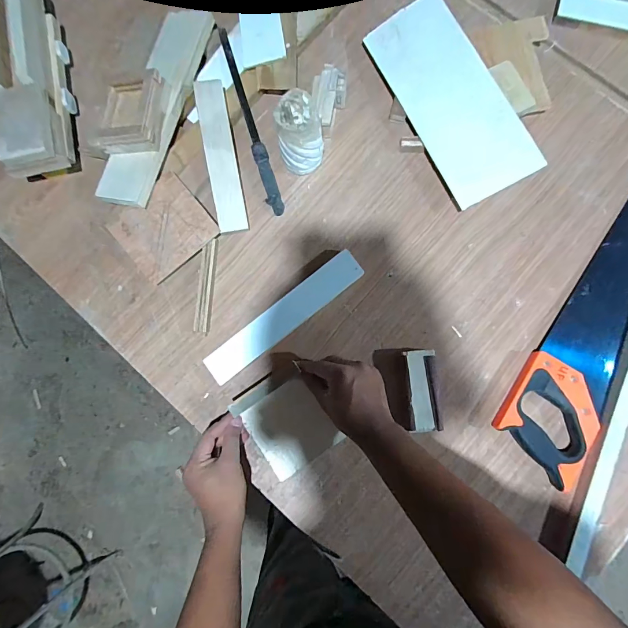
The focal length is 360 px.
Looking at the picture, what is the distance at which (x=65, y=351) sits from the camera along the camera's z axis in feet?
4.25

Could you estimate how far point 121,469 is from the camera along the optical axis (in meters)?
1.22

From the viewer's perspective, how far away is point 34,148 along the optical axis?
508 mm

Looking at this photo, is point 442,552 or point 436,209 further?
point 436,209

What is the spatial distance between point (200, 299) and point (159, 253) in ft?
0.30

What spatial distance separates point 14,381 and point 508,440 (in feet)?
5.19

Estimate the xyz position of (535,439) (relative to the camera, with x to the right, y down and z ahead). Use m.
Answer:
(0.291, 0.165, 0.473)

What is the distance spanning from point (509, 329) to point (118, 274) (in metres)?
0.58

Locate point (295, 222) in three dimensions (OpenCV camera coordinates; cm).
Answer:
(-2.8, -13.8, 54.5)

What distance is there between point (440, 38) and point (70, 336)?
4.597 ft

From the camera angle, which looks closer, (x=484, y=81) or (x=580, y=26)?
(x=484, y=81)

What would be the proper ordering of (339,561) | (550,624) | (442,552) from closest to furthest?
(550,624), (442,552), (339,561)

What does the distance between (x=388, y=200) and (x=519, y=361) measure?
29.8cm

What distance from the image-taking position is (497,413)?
1.599ft

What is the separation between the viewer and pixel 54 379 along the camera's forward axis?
1281mm

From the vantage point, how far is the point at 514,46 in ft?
1.78

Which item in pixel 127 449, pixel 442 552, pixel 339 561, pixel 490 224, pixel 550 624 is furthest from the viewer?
pixel 127 449

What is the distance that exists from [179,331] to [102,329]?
4.54 inches

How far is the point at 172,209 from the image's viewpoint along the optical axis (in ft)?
1.72

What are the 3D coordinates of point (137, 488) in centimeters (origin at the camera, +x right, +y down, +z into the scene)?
(-60.0, 59.6, 122.5)

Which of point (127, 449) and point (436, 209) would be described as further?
point (127, 449)

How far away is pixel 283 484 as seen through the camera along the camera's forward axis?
49.9 cm

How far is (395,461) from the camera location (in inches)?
14.87
